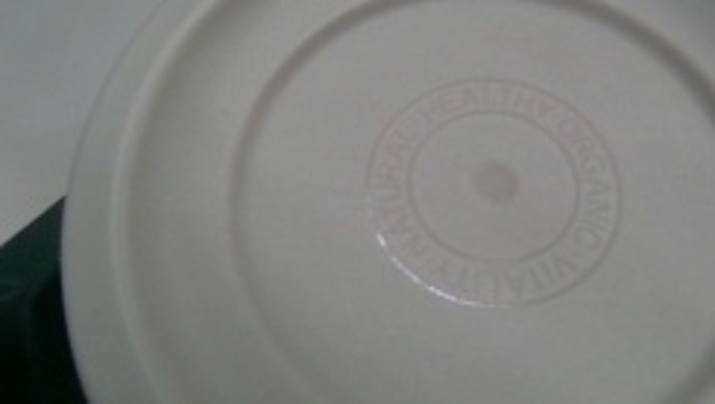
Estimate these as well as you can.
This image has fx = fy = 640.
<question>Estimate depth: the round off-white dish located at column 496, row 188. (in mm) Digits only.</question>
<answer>74</answer>
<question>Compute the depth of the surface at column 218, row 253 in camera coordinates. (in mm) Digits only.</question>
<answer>71</answer>
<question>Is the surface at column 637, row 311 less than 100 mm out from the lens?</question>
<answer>yep</answer>
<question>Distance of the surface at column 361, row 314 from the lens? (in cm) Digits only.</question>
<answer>6.9</answer>
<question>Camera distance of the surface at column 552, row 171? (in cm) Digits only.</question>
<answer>7.4</answer>
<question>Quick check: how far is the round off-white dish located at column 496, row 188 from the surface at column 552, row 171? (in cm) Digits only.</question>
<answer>0.7</answer>
